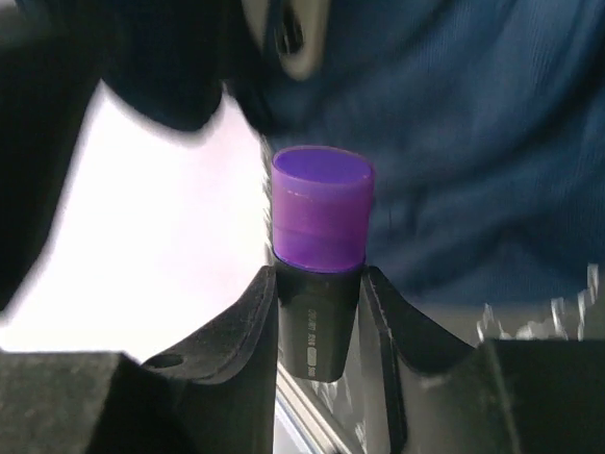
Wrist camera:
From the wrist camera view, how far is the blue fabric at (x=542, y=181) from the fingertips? 3.0 inches
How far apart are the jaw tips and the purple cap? 1.9 inches
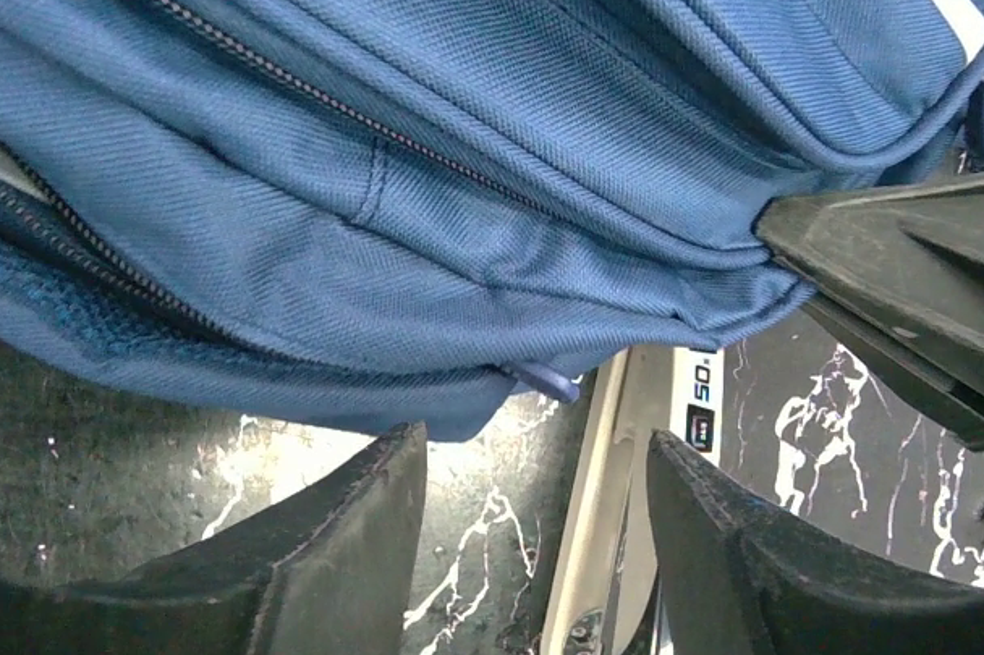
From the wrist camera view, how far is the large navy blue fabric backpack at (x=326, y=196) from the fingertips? 2.5 inches
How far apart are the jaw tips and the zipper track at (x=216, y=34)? 3.7 inches
